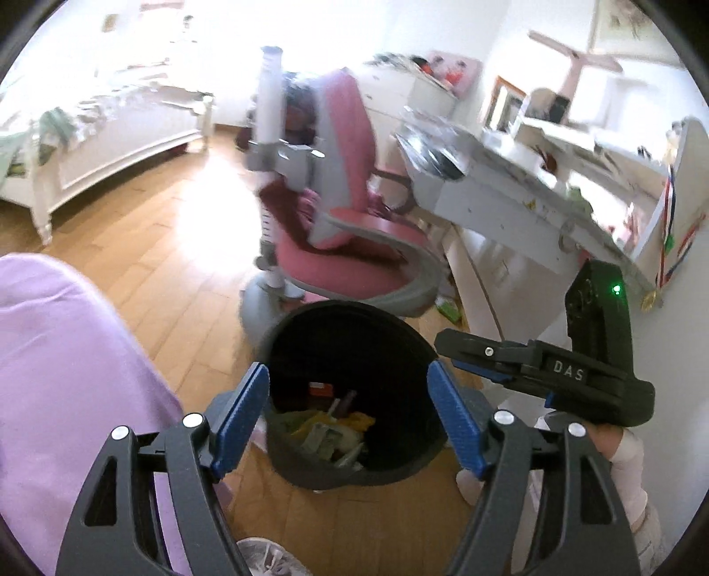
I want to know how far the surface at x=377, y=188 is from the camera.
103.1 centimeters
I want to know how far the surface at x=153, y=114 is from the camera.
122.6 centimeters
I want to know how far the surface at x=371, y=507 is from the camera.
56.8 centimeters
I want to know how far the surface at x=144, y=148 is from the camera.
134.5 centimeters
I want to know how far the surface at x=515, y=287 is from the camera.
91.4 centimeters
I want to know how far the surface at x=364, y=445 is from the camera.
49.8 centimeters
